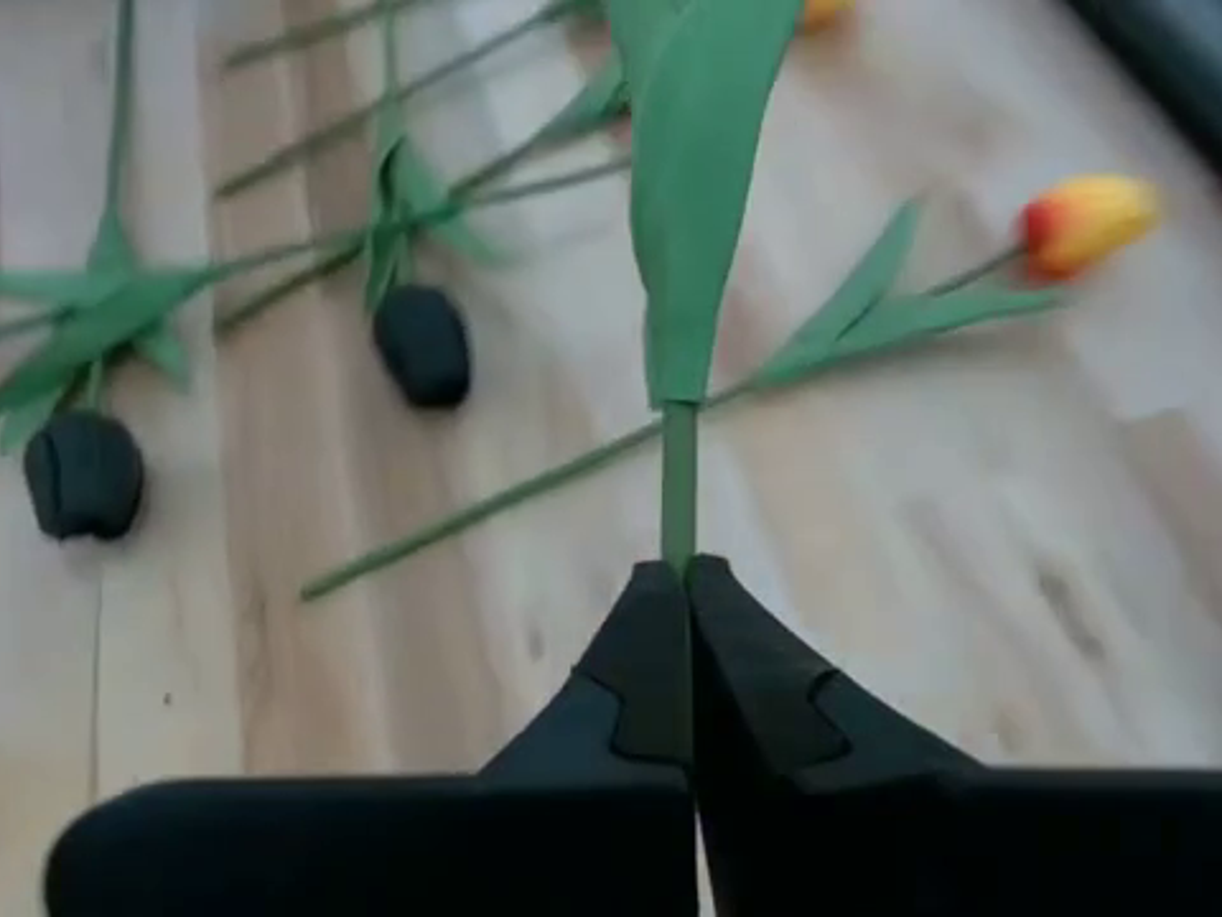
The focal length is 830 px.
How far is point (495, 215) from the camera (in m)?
0.344
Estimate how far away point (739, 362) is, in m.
0.303
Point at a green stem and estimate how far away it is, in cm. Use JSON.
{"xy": [311, 143], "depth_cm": 37.0}
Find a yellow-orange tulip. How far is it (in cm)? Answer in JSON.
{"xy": [1095, 212], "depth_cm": 28.9}
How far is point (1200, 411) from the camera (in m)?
0.283
